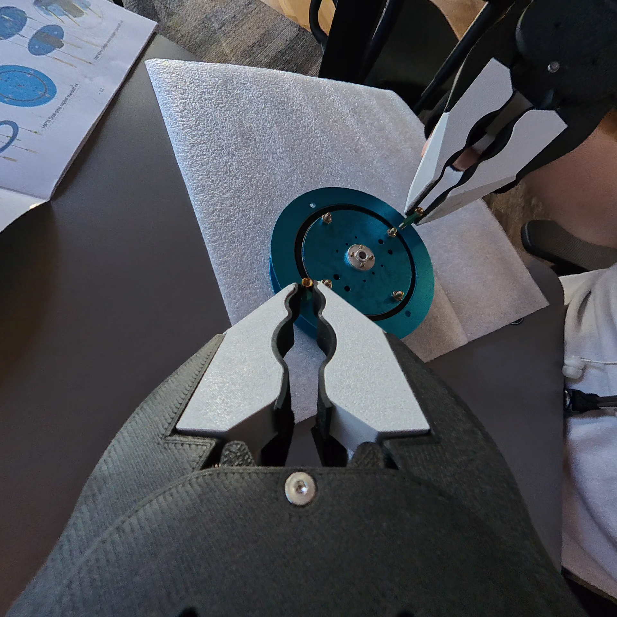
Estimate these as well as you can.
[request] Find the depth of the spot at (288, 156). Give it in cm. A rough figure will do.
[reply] 22 cm.
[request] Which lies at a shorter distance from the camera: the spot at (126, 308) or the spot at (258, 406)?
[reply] The spot at (258, 406).
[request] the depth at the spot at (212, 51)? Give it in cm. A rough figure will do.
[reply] 124 cm.
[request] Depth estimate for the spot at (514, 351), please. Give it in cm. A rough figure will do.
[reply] 22 cm.
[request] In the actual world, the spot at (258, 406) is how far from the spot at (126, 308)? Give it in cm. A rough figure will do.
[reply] 13 cm.
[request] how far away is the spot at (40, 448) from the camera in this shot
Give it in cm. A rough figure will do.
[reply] 13 cm.
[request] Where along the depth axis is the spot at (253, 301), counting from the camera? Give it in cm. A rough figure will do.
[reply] 18 cm.
